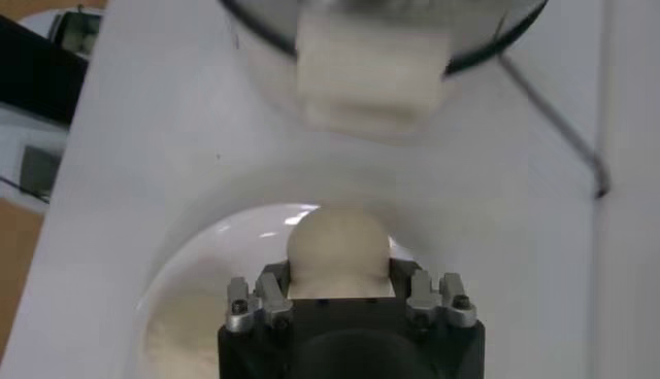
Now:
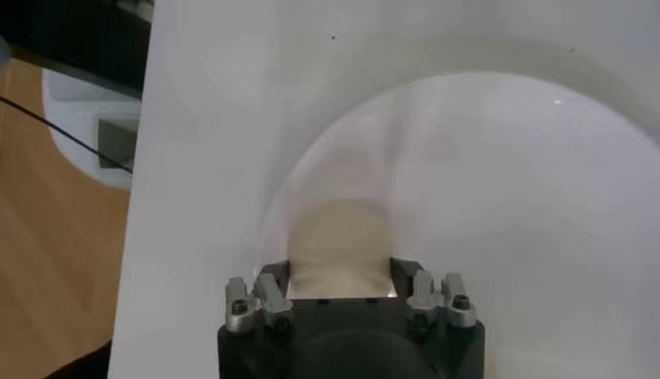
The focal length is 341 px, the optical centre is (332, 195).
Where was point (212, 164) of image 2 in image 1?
[109, 245]
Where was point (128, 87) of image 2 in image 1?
[61, 123]
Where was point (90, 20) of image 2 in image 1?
[27, 61]
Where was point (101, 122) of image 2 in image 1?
[28, 148]
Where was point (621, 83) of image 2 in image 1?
[418, 214]
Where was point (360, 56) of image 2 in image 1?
[237, 173]
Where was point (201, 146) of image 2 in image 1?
[101, 230]
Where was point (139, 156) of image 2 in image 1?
[46, 233]
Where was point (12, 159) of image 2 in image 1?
out of view
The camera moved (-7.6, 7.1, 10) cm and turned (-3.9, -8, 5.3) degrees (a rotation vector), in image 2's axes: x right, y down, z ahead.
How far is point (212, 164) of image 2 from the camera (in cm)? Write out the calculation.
In image 1: (109, 245)
Lens distortion: small
With the camera's turn undone = (109, 245) rotated by (3.9, 8, -5.3) degrees = (177, 235)
Parallax in y = 235 - 164 = 71 px
Pixels from centre = 235 - 195 = 40 px
Depth = (focal length * move down - pixels from centre * move ahead) / parallax = (341 * 7.1 - 40 * 10) / 71 = (2421.1 - 400) / 71 = 2021.1 / 71 = 28.5 cm
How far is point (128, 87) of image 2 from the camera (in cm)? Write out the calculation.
In image 1: (61, 123)
Lens distortion: small
With the camera's turn undone = (61, 123) rotated by (3.9, 8, -5.3) degrees = (123, 128)
Parallax in y = 128 - 87 = 41 px
Pixels from centre = 128 - 195 = -67 px
Depth = (focal length * move down - pixels from centre * move ahead) / parallax = (341 * 7.1 - (-67) * 10) / 41 = (2421.1 - (-670)) / 41 = 3091.1 / 41 = 75.4 cm
